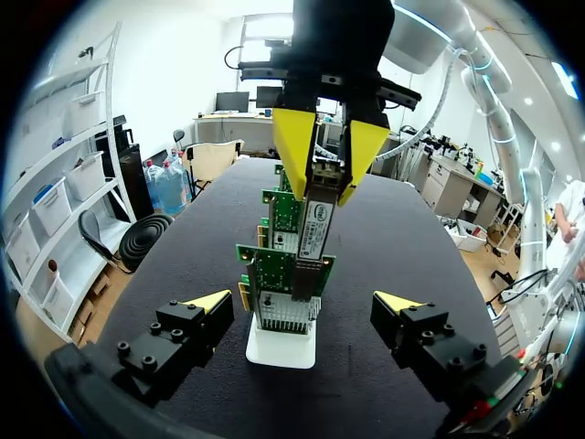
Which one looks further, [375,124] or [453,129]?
[453,129]

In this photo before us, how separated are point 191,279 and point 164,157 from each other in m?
2.332

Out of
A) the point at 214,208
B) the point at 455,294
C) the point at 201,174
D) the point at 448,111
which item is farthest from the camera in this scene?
the point at 448,111

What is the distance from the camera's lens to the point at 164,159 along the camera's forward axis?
5.907 feet

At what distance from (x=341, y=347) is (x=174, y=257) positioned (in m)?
0.293

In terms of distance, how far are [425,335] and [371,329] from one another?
0.202 m

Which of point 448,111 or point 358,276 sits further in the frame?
point 448,111

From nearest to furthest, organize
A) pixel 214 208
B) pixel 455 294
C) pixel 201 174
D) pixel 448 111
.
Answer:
1. pixel 455 294
2. pixel 214 208
3. pixel 201 174
4. pixel 448 111

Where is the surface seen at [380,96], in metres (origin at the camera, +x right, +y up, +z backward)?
(0.067, 0.107, -0.126)

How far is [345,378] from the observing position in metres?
0.166

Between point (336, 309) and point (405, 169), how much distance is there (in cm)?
261.7

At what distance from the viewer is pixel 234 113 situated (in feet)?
7.847

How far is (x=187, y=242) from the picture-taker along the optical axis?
1.008ft

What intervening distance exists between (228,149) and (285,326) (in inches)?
55.01

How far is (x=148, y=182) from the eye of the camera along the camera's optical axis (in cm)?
136.0

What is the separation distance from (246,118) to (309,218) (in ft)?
8.211

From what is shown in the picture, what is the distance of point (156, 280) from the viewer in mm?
229

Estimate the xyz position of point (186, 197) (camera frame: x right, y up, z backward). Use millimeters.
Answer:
(-1119, 258, -1616)

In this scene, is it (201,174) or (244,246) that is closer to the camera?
(244,246)

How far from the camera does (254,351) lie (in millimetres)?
180

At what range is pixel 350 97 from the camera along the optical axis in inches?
4.65

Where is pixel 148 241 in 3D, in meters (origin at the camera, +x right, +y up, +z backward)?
(-0.601, -0.072, -0.579)

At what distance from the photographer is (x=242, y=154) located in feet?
9.807
